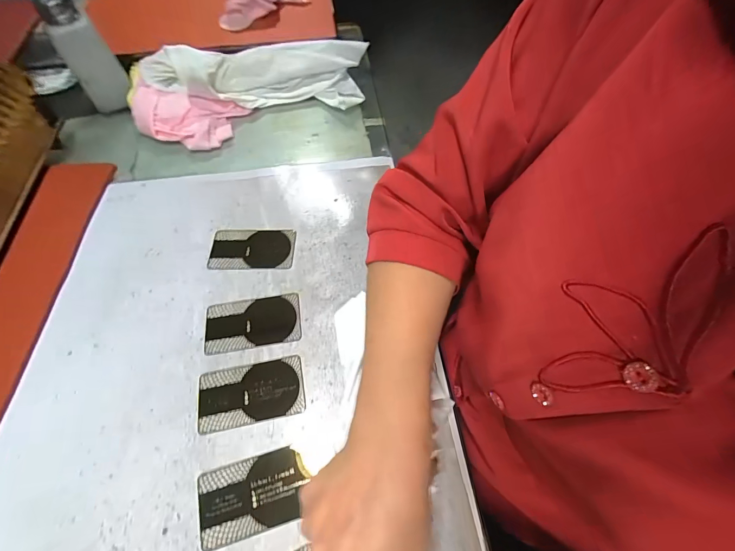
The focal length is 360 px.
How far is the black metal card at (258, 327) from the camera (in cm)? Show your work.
Opposite edges: (205, 331), (300, 316)
Real span ≈ 8.9 cm
Span in the image = √((300 - 205)² + (331 - 316)²) = 96 px
Distance = focal length · real span / span in the image = 360 · 8.9 / 96 = 33.4 cm
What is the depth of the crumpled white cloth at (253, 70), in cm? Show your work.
Opposite edges: (137, 64), (359, 64)
Real span ≈ 30.9 cm
Span in the image = 359 - 137 = 222 px
Distance = focal length · real span / span in the image = 360 · 30.9 / 222 = 50.1 cm
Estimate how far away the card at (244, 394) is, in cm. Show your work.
Opposite edges: (198, 405), (303, 384)
Real span ≈ 8.9 cm
Span in the image = √((303 - 198)² + (405 - 384)²) = 107 px
Distance = focal length · real span / span in the image = 360 · 8.9 / 107 = 29.9 cm
